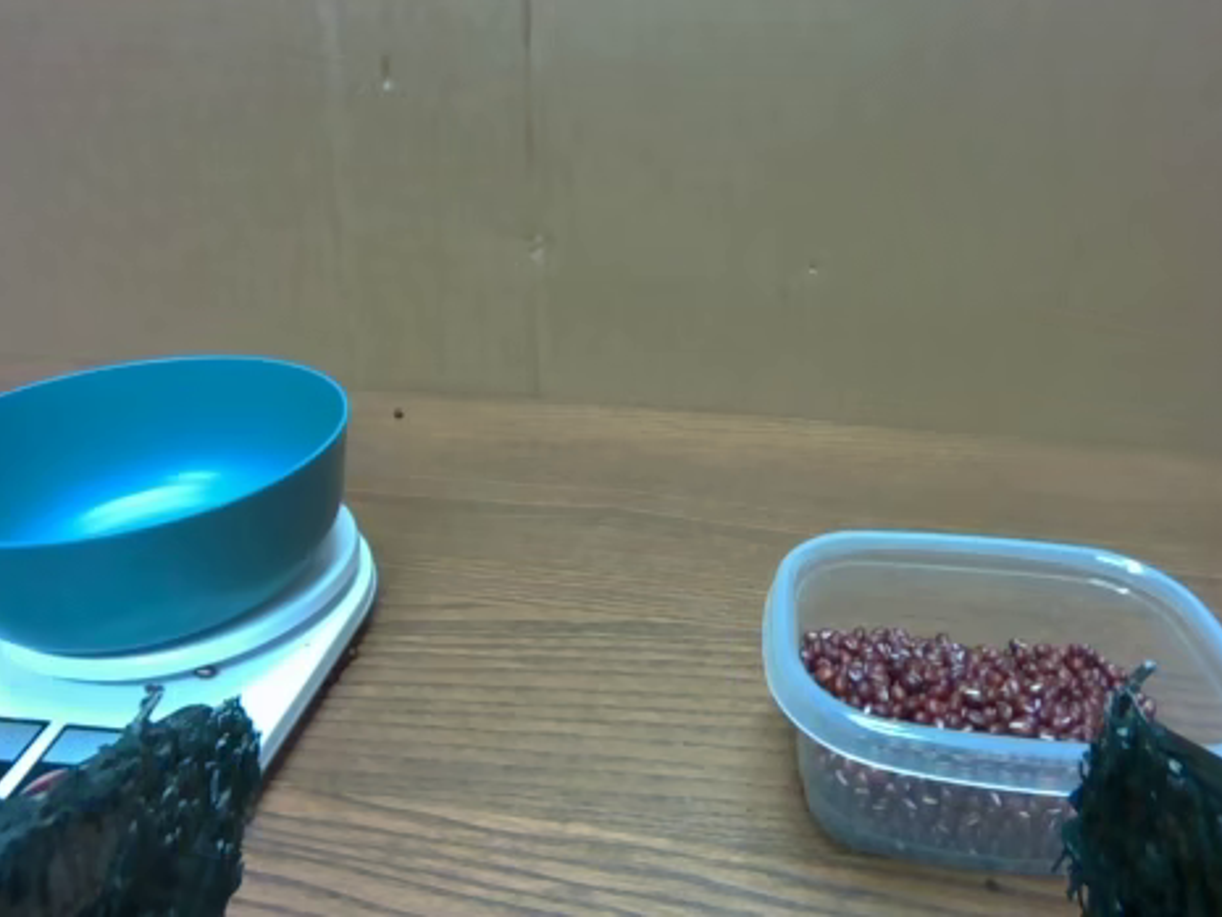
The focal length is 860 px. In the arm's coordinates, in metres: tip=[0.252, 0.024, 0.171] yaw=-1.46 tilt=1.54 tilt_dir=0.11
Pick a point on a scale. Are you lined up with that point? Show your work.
Scale: at (3, 710)
Spot straight below the gripper: below the image
Offset right in the image ≈ -0.243 m
Offset up in the image ≈ 0.164 m
Image right, in the arm's axes = (cos(yaw), sin(yaw)) = (cos(-1.46), sin(-1.46)) = (0.111, -0.994)
Image up, in the arm's axes = (-sin(yaw), cos(yaw)) = (0.994, 0.111)
Move = offset right × image right + offset up × image up = -0.243 × (0.111, -0.994) + 0.164 × (0.994, 0.111) = (0.136, 0.260) m
Goal = tip + move = (0.252, 0.024) + (0.136, 0.260) = (0.388, 0.284) m
Length of the move = √(0.136² + 0.260²) = 0.293 m
Lined up (within 0.02 m)? 0.293 ≥ 0.02, so no
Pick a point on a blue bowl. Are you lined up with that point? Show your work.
Blue bowl: at (109, 505)
Spot straight below the gripper: below the image
Offset right in the image ≈ -0.261 m
Offset up in the image ≈ 0.269 m
Image right, in the arm's axes = (cos(yaw), sin(yaw)) = (cos(-1.46), sin(-1.46)) = (0.111, -0.994)
Image up, in the arm's axes = (-sin(yaw), cos(yaw)) = (0.994, 0.111)
Move = offset right × image right + offset up × image up = -0.261 × (0.111, -0.994) + 0.269 × (0.994, 0.111) = (0.238, 0.289) m
Goal = tip + move = (0.252, 0.024) + (0.238, 0.289) = (0.490, 0.313) m
Length of the move = √(0.238² + 0.289²) = 0.374 m
Lined up (within 0.02 m)? 0.374 ≥ 0.02, so no
